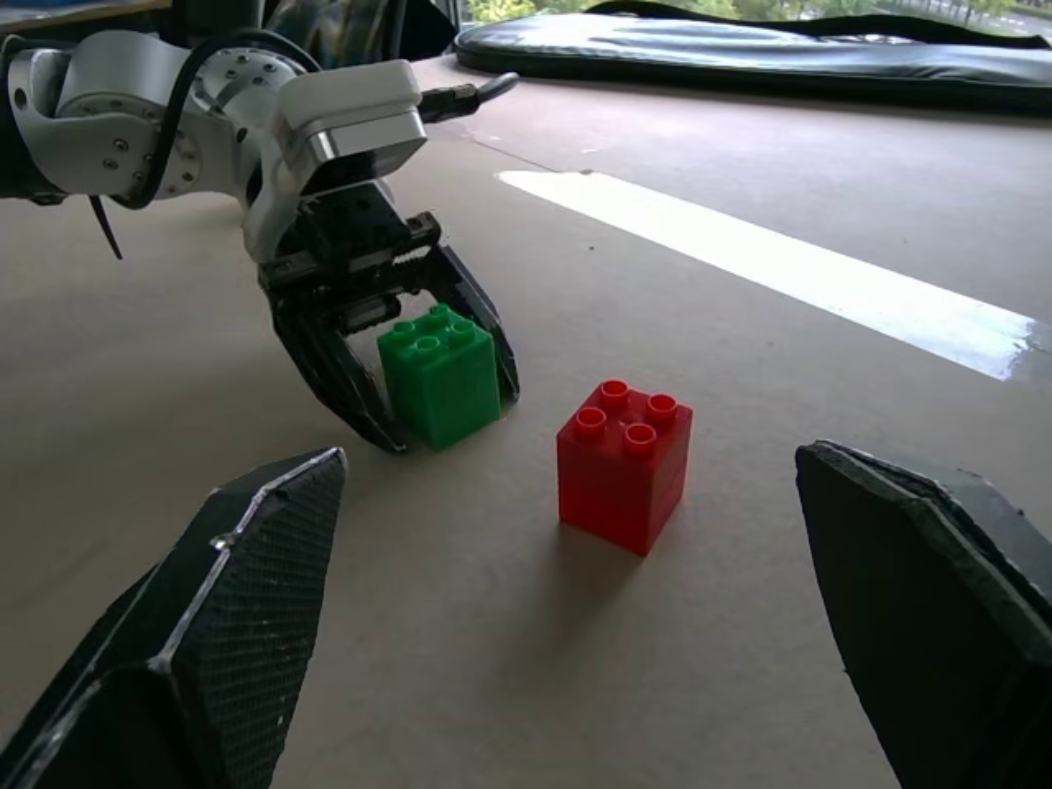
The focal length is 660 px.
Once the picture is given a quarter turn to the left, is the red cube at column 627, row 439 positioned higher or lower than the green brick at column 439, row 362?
Higher.
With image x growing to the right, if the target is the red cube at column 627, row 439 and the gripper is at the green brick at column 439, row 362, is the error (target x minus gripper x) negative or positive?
Positive.
